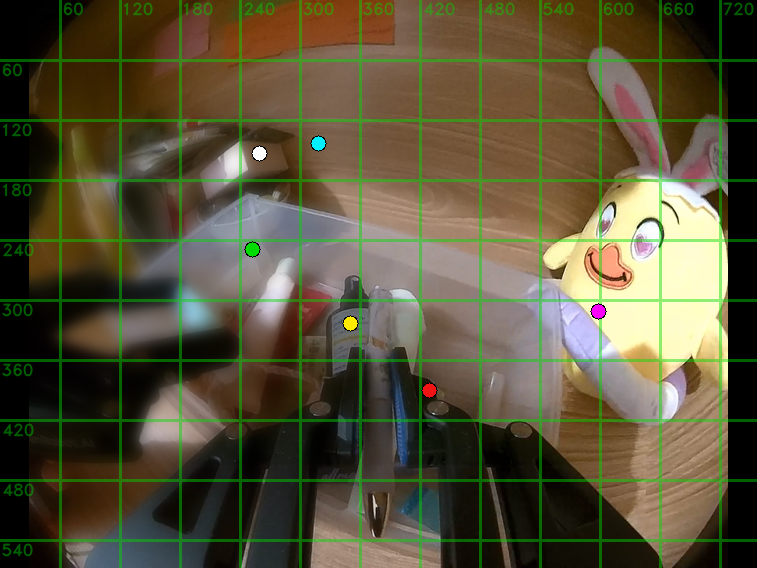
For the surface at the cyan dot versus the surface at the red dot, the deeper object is the surface at the cyan dot.
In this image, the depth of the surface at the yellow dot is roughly 161 mm.
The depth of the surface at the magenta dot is 123 mm.
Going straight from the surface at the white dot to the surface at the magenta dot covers 316 mm.
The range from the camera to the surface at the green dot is 239 mm.
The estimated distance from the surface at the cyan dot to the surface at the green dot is 131 mm.
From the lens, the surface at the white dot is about 231 mm away.
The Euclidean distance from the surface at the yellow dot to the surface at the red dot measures 79 mm.
